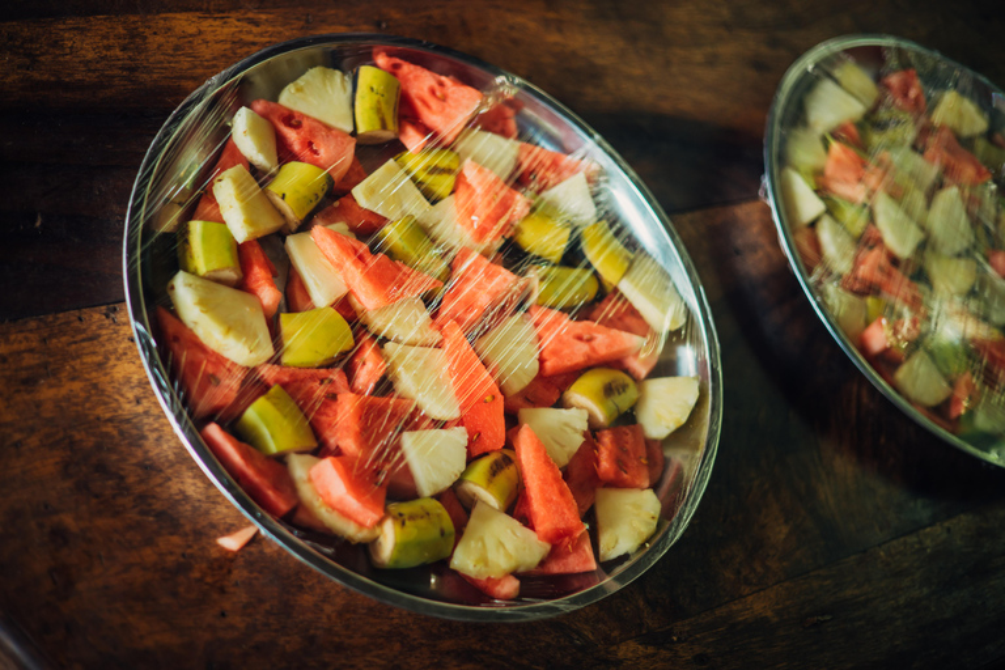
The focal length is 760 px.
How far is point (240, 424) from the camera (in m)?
0.367
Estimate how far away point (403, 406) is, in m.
0.399
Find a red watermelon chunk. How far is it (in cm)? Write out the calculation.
Pixel: (474, 394)
Edge pixels: (450, 322), (493, 450)
Size in the image = sqrt((493 - 450)^2 + (450 - 322)^2) = 135 px
Physical size ≈ 7.4 cm
Depth = focal length * physical size / size in the image = 760 * 7.4 / 135 = 41.7 cm
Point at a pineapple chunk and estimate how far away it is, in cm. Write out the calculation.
Pixel: (223, 318)
Edge pixels: (172, 278), (271, 356)
Size in the image = sqrt((271 - 172)^2 + (356 - 278)^2) = 126 px
Physical size ≈ 6.2 cm
Depth = focal length * physical size / size in the image = 760 * 6.2 / 126 = 37.4 cm
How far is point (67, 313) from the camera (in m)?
0.429
